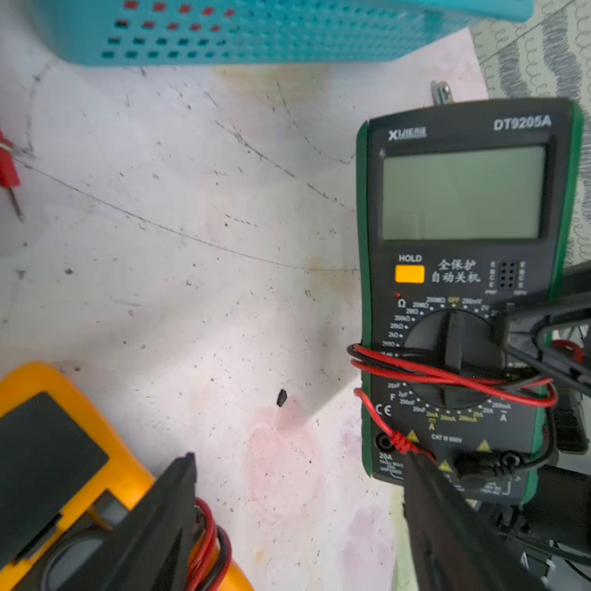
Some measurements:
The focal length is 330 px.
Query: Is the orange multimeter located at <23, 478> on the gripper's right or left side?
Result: Left
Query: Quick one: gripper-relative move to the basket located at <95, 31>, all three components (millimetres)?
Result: Left by 85 mm, then up by 114 mm, then forward by 104 mm
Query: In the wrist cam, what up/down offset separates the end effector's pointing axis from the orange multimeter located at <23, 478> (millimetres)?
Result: Down by 15 mm
